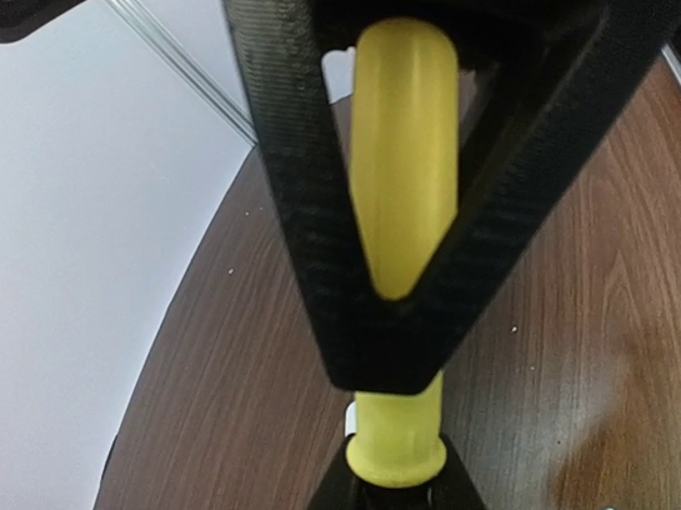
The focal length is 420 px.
Tell me how far the end effector's fingertips are from the screwdriver at (405, 160).
(A) 208 mm
(B) 350 mm
(C) 73 mm
(D) 123 mm
(C)
